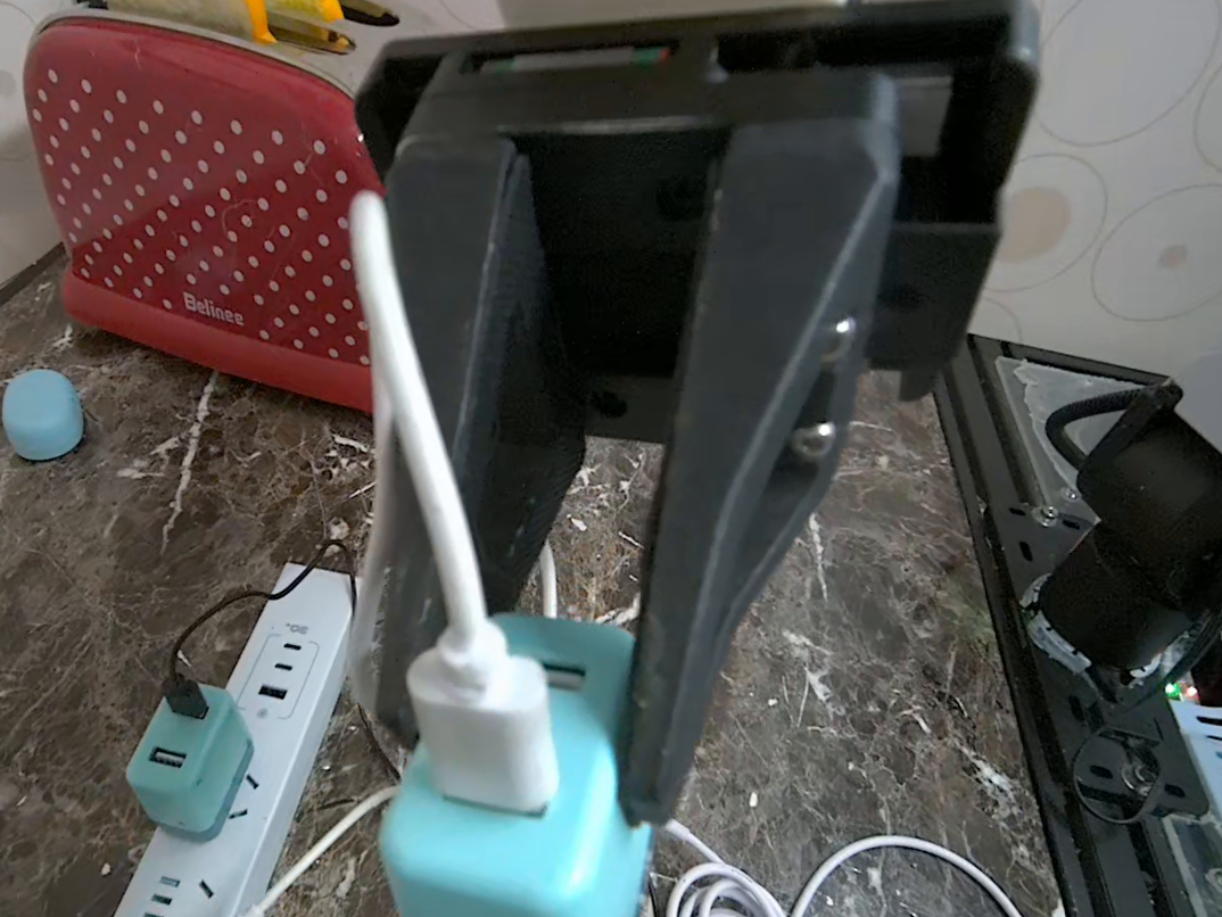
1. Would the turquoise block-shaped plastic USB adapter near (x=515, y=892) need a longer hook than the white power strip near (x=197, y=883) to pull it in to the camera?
No.
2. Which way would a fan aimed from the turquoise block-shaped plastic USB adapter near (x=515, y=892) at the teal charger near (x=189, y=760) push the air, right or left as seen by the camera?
Left.
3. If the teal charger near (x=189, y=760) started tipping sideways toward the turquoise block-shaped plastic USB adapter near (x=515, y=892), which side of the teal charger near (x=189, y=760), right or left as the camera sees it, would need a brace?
Right.
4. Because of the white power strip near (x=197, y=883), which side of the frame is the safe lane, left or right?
Right.
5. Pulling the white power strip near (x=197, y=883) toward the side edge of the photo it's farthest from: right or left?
Right.
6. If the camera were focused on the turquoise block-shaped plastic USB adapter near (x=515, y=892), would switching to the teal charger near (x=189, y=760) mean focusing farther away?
Yes.
